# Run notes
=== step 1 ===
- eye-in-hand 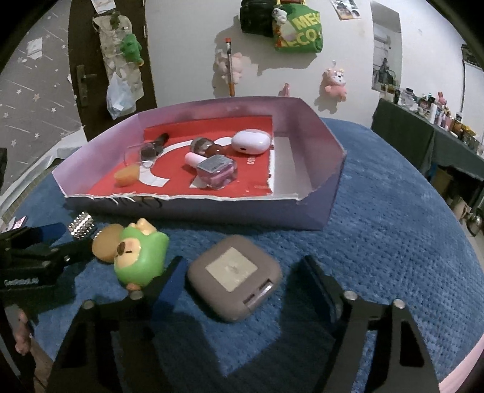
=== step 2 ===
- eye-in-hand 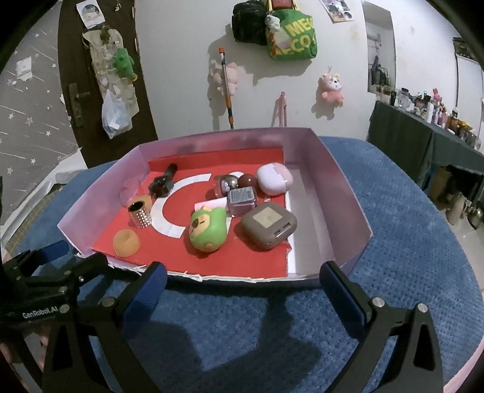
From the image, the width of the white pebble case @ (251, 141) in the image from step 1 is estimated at two inches.
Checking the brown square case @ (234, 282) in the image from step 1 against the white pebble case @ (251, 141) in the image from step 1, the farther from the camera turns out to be the white pebble case.
